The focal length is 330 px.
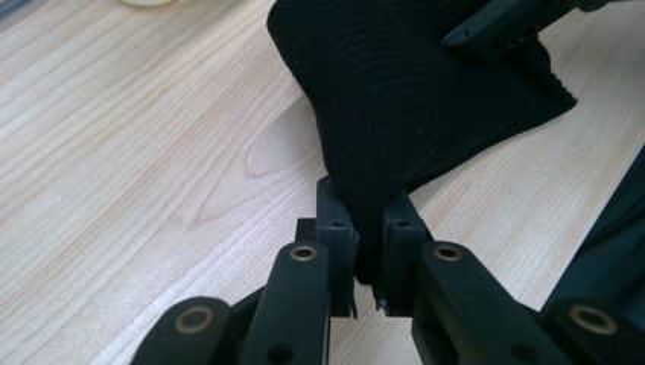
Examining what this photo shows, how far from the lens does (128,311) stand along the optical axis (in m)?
0.13

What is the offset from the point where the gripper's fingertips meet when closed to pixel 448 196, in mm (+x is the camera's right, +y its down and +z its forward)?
(46, -1, 32)

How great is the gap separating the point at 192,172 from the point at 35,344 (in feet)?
0.27

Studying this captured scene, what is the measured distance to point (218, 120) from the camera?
15.0 cm

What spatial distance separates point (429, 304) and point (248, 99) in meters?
0.12

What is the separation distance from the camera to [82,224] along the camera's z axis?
5.26 inches

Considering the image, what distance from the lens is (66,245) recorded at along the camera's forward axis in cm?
13.1

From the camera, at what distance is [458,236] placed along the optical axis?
14.1cm

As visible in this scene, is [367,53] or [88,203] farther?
[88,203]

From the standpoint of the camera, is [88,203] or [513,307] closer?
[513,307]

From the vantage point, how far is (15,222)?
5.22 inches

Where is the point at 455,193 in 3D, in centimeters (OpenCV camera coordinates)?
(5.9, 0.5, 14.6)

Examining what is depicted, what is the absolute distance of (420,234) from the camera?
77mm

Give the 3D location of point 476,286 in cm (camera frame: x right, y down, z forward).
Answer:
(2.9, 1.9, 6.1)

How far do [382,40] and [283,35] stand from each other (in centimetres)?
2.7

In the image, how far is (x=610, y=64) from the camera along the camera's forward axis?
17.1cm

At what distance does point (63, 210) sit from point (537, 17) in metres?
0.19

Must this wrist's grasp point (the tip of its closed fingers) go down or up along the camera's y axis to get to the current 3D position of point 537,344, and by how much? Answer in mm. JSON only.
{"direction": "down", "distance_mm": 16}

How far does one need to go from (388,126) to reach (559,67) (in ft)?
0.45

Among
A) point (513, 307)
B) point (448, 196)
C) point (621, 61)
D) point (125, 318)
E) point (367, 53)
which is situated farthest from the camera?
point (621, 61)

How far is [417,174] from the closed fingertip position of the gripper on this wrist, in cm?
4.1

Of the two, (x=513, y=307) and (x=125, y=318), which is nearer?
(x=513, y=307)

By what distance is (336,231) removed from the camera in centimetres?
8.0

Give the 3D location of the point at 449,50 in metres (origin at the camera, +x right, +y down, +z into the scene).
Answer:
(0.050, -0.052, 0.131)

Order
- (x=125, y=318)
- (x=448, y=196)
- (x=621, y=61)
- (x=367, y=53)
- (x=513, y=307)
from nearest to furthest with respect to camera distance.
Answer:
(x=513, y=307) → (x=367, y=53) → (x=125, y=318) → (x=448, y=196) → (x=621, y=61)

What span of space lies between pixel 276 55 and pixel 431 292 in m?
0.14

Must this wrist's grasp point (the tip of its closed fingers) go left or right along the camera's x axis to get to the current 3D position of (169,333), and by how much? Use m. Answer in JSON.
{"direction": "left", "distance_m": 0.035}
